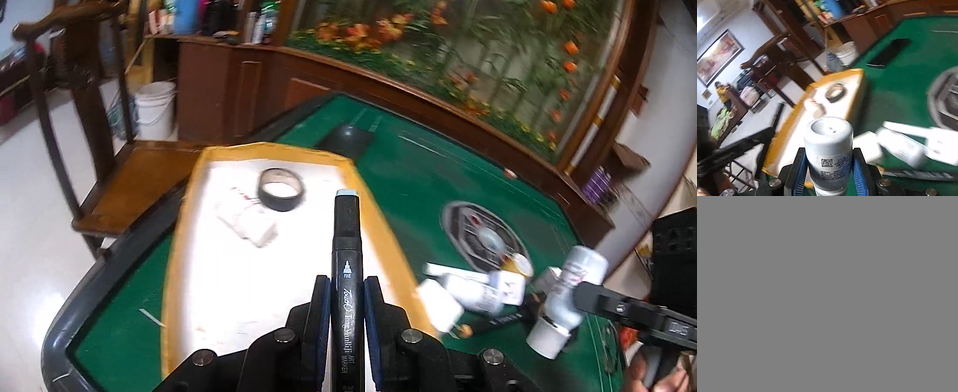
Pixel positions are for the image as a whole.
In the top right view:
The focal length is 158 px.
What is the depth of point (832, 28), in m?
2.04
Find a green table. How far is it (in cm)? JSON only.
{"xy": [920, 45], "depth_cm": 38.2}
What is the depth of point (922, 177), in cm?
16.7
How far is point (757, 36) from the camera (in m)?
4.26
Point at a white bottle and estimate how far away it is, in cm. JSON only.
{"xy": [829, 156], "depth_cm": 9.9}
